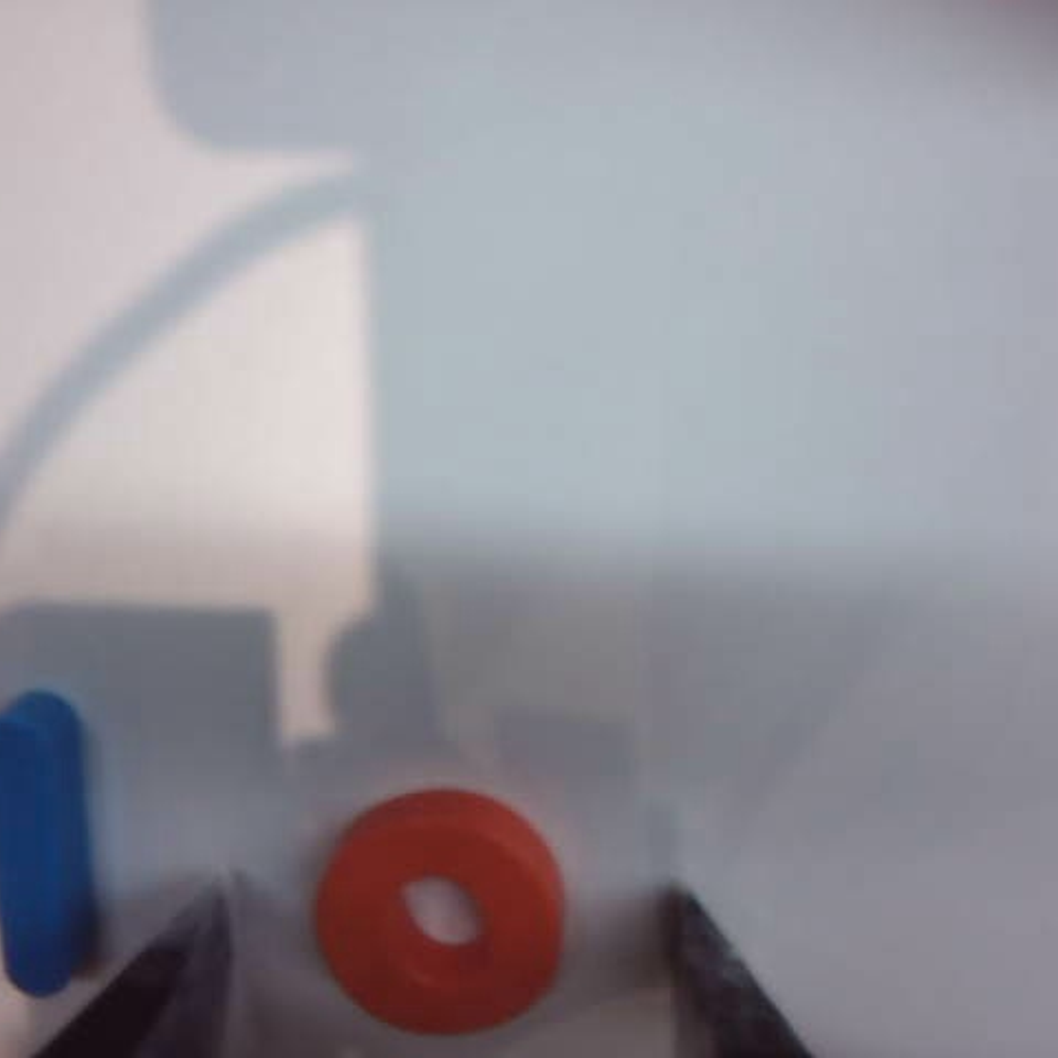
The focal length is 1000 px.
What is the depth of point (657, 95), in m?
0.08
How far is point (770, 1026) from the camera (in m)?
0.08
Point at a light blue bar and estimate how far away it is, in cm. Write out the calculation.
Position in the image: (40, 838)
Opposite edges: (30, 691), (53, 992)
Span in pixels = sqrt((53 - 30)^2 + (992 - 691)^2) = 302 px
Real span: about 3.2 cm
Depth = focal length * real span / span in pixels = 1000 * 3.2 / 302 = 10.6 cm
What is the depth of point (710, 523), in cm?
9.3
